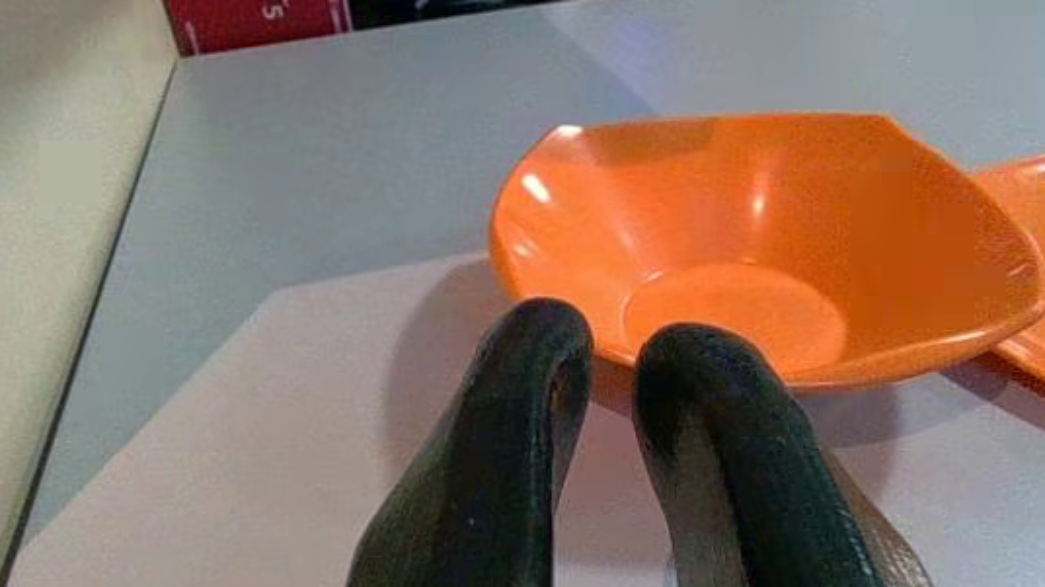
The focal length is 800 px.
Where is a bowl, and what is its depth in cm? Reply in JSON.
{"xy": [597, 236], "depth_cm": 33.7}
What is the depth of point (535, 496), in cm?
6.5
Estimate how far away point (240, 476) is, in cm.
27.4
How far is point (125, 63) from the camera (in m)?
0.546
